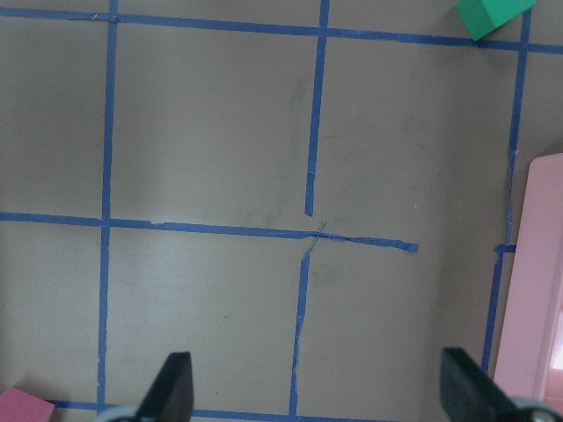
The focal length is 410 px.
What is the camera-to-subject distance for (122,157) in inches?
18.90

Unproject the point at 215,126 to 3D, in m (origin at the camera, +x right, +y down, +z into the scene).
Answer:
(-0.078, -0.101, 0.477)

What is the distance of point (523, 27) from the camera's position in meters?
0.467

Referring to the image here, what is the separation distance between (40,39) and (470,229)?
550mm

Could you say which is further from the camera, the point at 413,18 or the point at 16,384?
the point at 16,384

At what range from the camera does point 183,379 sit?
0.133 meters

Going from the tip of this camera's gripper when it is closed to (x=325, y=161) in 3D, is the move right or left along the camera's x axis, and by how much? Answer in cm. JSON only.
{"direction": "right", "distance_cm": 3.9}

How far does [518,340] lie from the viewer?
467 millimetres

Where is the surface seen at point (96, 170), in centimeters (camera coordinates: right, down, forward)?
(-22.0, -5.0, 48.1)

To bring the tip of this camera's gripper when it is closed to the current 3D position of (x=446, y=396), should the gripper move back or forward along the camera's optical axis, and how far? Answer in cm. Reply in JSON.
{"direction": "back", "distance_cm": 2.0}

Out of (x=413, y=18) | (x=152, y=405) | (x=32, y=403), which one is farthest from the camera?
(x=32, y=403)

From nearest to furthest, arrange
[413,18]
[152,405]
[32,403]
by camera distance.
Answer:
[152,405] → [413,18] → [32,403]

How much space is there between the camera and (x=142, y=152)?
479mm

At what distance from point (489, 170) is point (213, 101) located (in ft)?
1.101

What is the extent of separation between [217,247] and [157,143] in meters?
0.142

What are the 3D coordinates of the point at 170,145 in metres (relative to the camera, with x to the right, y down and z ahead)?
(-0.132, -0.078, 0.479)

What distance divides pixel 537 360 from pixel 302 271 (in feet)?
0.873

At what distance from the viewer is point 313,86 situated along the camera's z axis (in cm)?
47.3

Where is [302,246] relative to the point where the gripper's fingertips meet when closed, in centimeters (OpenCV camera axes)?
(1.1, -1.6, 33.2)

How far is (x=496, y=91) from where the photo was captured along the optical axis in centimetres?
47.5

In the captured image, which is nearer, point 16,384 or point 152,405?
point 152,405

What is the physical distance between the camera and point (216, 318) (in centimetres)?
50.1

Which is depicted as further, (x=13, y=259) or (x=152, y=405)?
(x=13, y=259)

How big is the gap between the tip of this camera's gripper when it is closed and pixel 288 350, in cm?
36.4

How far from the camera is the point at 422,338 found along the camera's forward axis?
505 mm

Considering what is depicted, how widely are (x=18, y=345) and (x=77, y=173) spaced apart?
0.753 feet

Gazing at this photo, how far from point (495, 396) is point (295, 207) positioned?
382 millimetres
